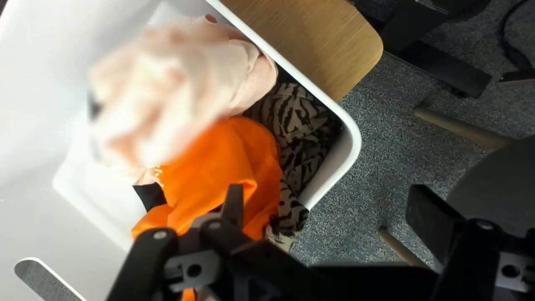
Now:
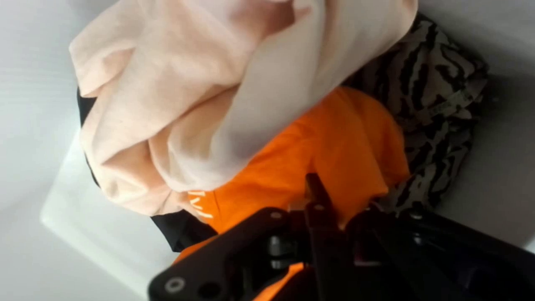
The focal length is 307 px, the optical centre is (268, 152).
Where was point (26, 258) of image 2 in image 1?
[39, 213]
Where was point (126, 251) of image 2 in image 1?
[110, 216]
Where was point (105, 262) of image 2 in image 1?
[94, 222]
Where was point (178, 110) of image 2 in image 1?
[139, 126]
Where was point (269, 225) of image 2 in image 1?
on the gripper
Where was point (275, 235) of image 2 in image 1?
on the gripper
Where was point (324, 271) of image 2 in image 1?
on the gripper
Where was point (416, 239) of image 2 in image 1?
on the gripper
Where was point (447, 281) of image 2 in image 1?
on the gripper
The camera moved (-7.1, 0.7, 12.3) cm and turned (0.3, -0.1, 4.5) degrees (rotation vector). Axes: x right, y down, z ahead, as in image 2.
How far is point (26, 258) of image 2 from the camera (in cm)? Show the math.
In image 1: (39, 213)
Lens distortion: small
Corrected for the turn = (39, 213) rotated by (-0.3, 0.1, -4.5) degrees = (45, 232)
Disparity in y = 232 − 258 = -26 px
Pixels from centre = 232 − 152 = 80 px
Depth = (focal length × move down − pixels from centre × move ahead) ÷ disparity = (307 × 0.7 − 80 × 12.3) ÷ (-26) = (214.9 − 984) ÷ (-26) = -769.1 ÷ (-26) = 29.6 cm
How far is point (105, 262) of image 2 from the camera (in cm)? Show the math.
In image 1: (94, 222)
Lens distortion: small
Corrected for the turn = (94, 222) rotated by (-0.3, 0.1, -4.5) degrees = (101, 237)
Disparity in y = 237 − 262 = -25 px
Pixels from centre = 237 − 152 = 85 px
Depth = (focal length × move down − pixels from centre × move ahead) ÷ disparity = (307 × 0.7 − 85 × 12.3) ÷ (-25) = (214.9 − 1045.5) ÷ (-25) = -830.6 ÷ (-25) = 33.2 cm
